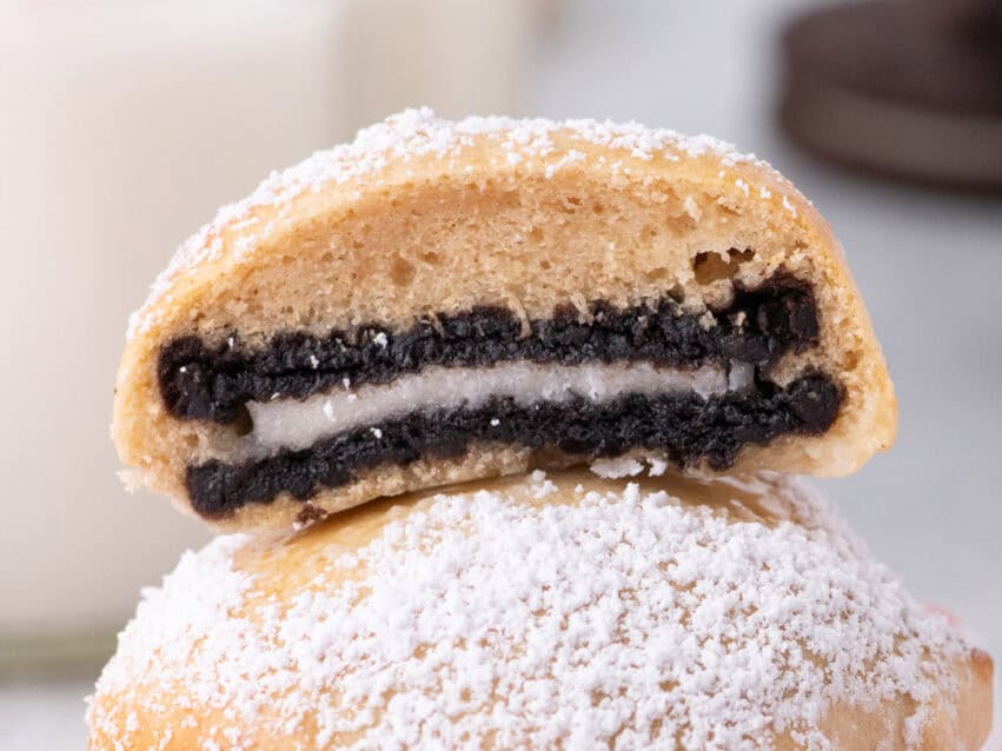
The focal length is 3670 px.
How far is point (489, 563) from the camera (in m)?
0.248
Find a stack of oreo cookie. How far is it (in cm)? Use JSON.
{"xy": [533, 704], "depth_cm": 24.1}
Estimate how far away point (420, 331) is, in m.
0.252
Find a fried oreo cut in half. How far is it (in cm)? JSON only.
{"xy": [499, 321], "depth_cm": 25.2}
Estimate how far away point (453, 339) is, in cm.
25.2
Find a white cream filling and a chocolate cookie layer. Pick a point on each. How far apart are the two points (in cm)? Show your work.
White cream filling: pixel (477, 392), depth ~ 25.4 cm
Chocolate cookie layer: pixel (483, 345), depth ~ 25.2 cm
Difference across the image ~ 0.3 cm
Depth difference = 25.4 - 25.2 = 0.2 cm
Straight-line distance = sqrt(difference across the image**2 + depth difference**2) = sqrt(0.3**2 + 0.2**2) = 0.4 cm
